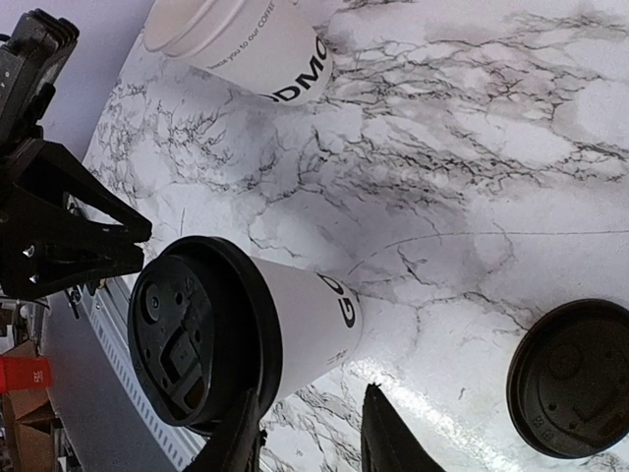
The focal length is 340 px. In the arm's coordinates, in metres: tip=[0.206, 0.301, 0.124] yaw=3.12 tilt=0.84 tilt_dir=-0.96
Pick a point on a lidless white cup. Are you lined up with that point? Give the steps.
Lidless white cup: at (258, 44)
Spot straight below the gripper: (414, 349)
Gap right in the picture ≈ -0.053 m
Gap up in the picture ≈ 0.181 m
Picture right, in the arm's axes = (cos(yaw), sin(yaw)) = (cos(3.12), sin(3.12)) = (-1.000, 0.022)
Picture up, in the arm's axes = (-sin(yaw), cos(yaw)) = (-0.022, -1.000)
Move = gap right × picture right + gap up × picture up = -0.053 × (-1.000, 0.022) + 0.181 × (-0.022, -1.000) = (0.049, -0.182) m
New position = tip + move = (0.206, 0.301) + (0.049, -0.182) = (0.255, 0.119) m
Length of the move = √(0.049² + (-0.182)²) = 0.188 m
Lined up (within 0.02 m)? 0.188 ≥ 0.02, so no
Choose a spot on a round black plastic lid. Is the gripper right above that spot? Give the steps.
Round black plastic lid: at (568, 373)
Spot straight below the gripper: (414, 349)
Gap right in the picture ≈ 0.089 m
Gap up in the picture ≈ -0.013 m
Picture right, in the arm's axes = (cos(yaw), sin(yaw)) = (cos(3.12), sin(3.12)) = (-1.000, 0.022)
Picture up, in the arm's axes = (-sin(yaw), cos(yaw)) = (-0.022, -1.000)
Move = gap right × picture right + gap up × picture up = 0.089 × (-1.000, 0.022) + (-0.013) × (-0.022, -1.000) = (-0.089, 0.015) m
New position = tip + move = (0.206, 0.301) + (-0.089, 0.015) = (0.117, 0.316) m
Length of the move = √((-0.089)² + 0.015²) = 0.090 m
Lined up (within 0.02 m)? 0.090 ≥ 0.02, so no
